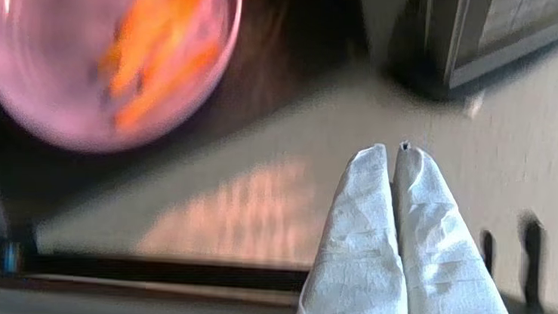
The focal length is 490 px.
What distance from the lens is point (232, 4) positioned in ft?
1.233

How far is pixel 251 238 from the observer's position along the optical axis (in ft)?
1.305

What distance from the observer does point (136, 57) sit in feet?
1.284

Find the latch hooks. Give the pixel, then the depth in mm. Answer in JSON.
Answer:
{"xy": [532, 254], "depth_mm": 339}

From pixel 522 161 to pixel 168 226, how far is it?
0.289 meters

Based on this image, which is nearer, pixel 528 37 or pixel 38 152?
pixel 528 37

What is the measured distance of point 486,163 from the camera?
1.177 feet

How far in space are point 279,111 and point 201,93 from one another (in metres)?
0.058

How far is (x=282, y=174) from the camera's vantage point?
0.400 meters

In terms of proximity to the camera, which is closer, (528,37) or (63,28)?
(528,37)

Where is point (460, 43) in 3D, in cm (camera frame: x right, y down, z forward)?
(11.1, -6.9, 28.9)

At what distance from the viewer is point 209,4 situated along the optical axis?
1.248 feet

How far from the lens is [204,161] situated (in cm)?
41.9

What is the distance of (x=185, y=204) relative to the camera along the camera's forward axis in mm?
417

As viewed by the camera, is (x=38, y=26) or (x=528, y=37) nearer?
(x=528, y=37)

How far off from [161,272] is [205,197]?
0.237ft

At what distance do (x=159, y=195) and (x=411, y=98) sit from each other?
0.736 ft

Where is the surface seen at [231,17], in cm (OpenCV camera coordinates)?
(-3.4, -10.3, 37.5)
